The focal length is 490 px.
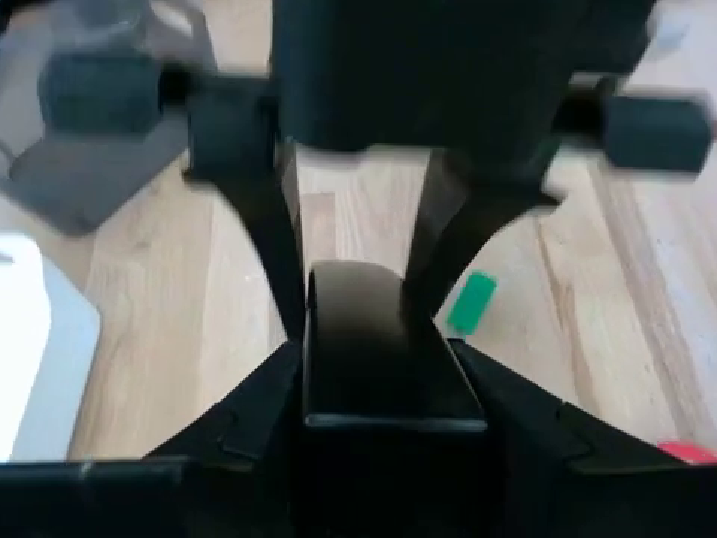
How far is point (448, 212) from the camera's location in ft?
0.49

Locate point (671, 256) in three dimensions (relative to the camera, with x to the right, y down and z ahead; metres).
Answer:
(0.204, -0.008, 0.327)

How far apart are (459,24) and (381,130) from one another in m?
0.02

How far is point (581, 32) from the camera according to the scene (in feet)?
0.26

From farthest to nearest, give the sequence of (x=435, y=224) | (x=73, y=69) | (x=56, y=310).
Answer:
1. (x=56, y=310)
2. (x=435, y=224)
3. (x=73, y=69)

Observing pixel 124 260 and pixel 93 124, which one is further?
pixel 124 260

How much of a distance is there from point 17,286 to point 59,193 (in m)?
0.07

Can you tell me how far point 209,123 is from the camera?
12.6cm

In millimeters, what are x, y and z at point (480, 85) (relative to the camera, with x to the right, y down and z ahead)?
(19, -29, 79)

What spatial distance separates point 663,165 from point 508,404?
3.65 inches

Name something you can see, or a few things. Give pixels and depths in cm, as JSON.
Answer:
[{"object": "black stapler", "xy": [380, 338], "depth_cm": 10.4}]

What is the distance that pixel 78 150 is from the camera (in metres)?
0.32

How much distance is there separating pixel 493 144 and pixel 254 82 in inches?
2.94

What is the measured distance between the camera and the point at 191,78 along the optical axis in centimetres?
12.8

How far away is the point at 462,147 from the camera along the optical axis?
3.44 inches

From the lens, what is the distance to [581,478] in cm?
5.7

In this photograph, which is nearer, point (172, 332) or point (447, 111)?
point (447, 111)

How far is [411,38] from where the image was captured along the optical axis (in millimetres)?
74
